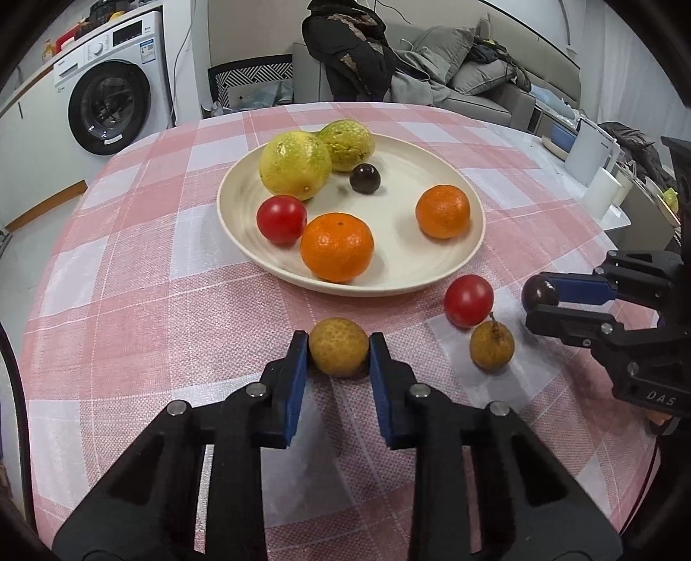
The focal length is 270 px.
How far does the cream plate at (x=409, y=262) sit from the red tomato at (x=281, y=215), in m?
0.085 metres
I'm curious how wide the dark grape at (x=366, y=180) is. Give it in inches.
1.0 inches
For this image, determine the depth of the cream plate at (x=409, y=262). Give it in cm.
16.7 centimetres
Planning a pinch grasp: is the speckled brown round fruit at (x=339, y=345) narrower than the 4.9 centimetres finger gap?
Yes
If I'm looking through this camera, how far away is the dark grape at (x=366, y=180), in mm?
200 millimetres
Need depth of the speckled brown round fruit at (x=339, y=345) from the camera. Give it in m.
0.107 metres
